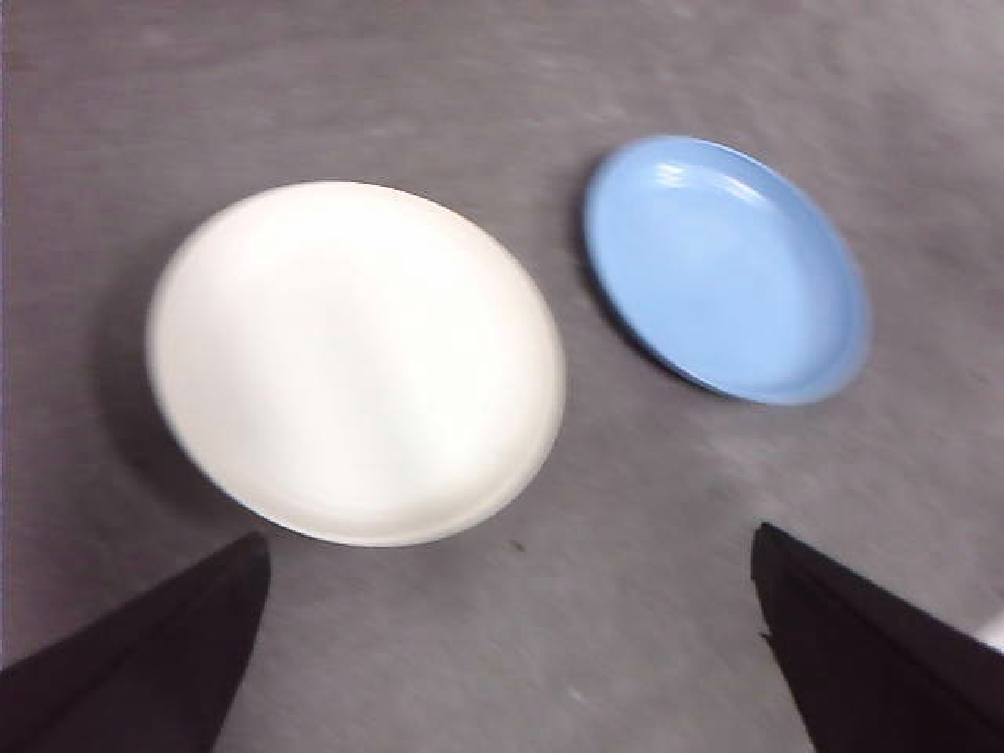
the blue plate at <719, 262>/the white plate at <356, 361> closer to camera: white plate
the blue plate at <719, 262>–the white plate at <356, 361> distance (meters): 0.263
